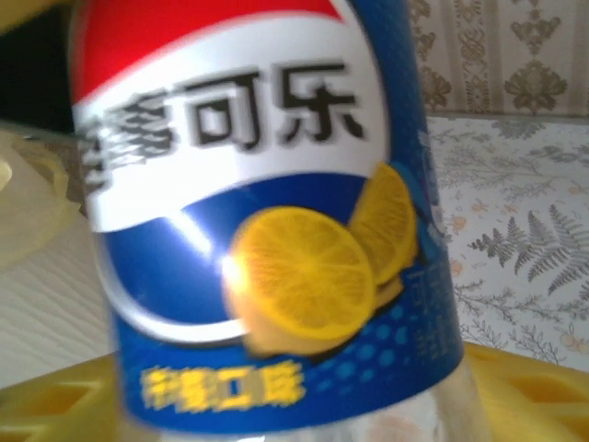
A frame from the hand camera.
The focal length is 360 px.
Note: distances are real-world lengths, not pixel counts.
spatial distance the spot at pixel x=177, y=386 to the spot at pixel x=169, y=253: 2 cm
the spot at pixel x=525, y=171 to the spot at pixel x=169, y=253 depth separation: 34 cm
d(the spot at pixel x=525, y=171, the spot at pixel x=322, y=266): 42 cm
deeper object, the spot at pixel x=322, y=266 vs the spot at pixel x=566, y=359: the spot at pixel x=566, y=359
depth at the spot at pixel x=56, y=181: 36 cm
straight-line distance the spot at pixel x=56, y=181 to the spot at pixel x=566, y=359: 48 cm
